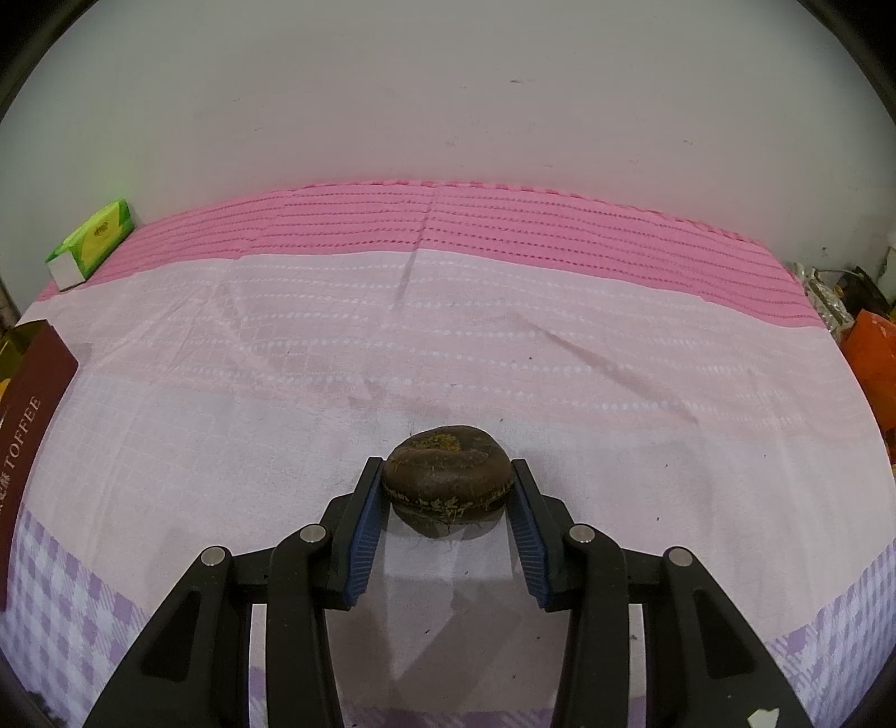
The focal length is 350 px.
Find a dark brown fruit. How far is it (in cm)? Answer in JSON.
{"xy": [446, 474], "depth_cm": 9.8}
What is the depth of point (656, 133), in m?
0.24
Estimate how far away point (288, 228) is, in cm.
25.6
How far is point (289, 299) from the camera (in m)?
0.19
